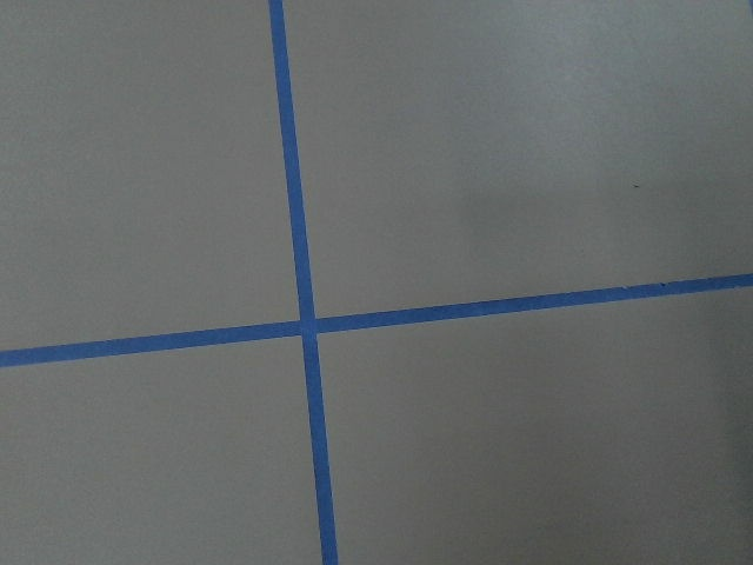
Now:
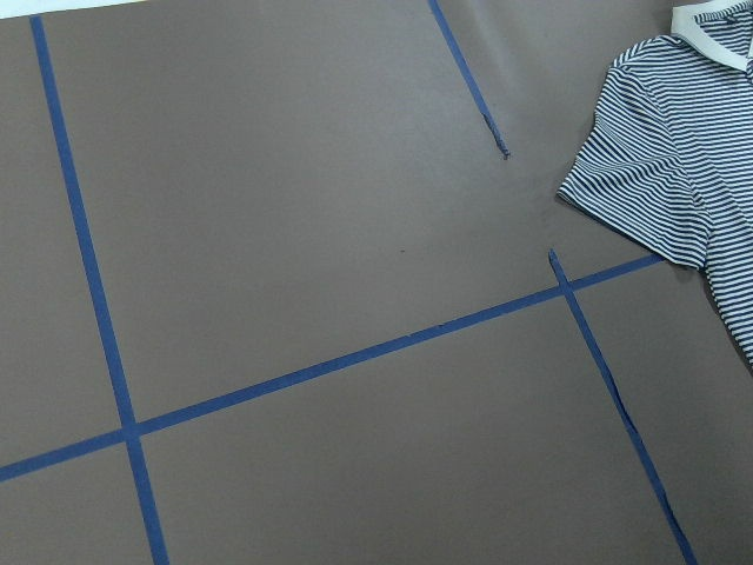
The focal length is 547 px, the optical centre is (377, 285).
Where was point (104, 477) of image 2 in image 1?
[275, 368]
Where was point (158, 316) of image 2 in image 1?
[353, 204]
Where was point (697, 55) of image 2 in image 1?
out of view
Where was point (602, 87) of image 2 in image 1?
out of view
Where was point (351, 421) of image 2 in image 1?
[540, 370]
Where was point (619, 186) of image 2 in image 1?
out of view
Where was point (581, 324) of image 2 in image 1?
out of view
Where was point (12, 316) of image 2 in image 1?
[201, 171]
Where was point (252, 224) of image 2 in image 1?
[471, 117]
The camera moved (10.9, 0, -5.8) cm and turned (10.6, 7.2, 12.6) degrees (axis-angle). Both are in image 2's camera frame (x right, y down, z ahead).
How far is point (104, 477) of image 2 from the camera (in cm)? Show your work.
Match in image 1: (275, 368)
Lens distortion: small
With the camera's turn undone = (275, 368) rotated by (-10.6, -7.2, -12.6) degrees = (229, 510)
Disparity in x = 229 - 104 = 125 px
Pixels from centre = 229 - 377 = -148 px
Depth = (focal length * move right - pixels from centre * move ahead) / disparity = (547 * 10.9 - (-148) * (-5.8)) / 125 = (5962.3 - 858.4) / 125 = 5103.9 / 125 = 40.8 cm
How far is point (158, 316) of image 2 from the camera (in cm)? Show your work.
Match in image 1: (353, 204)
Lens distortion: small
With the camera's turn undone = (353, 204) rotated by (-10.6, -7.2, -12.6) degrees = (278, 319)
Disparity in x = 278 - 158 = 120 px
Pixels from centre = 278 - 377 = -99 px
Depth = (focal length * move right - pixels from centre * move ahead) / disparity = (547 * 10.9 - (-99) * (-5.8)) / 120 = (5962.3 - 574.2) / 120 = 5388.1 / 120 = 44.9 cm
